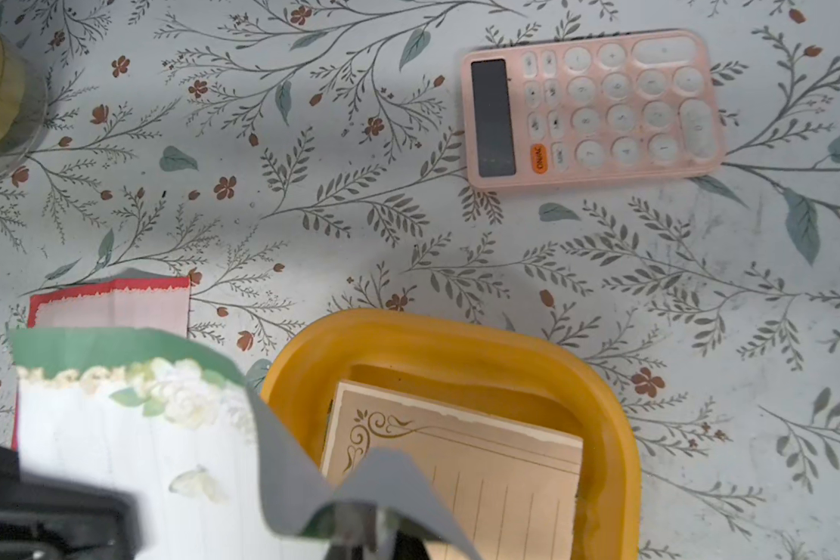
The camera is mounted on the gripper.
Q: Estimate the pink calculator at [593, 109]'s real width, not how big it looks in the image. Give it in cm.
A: 8.9 cm
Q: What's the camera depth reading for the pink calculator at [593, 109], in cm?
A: 30.1 cm
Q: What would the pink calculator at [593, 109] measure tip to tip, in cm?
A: 14.3 cm
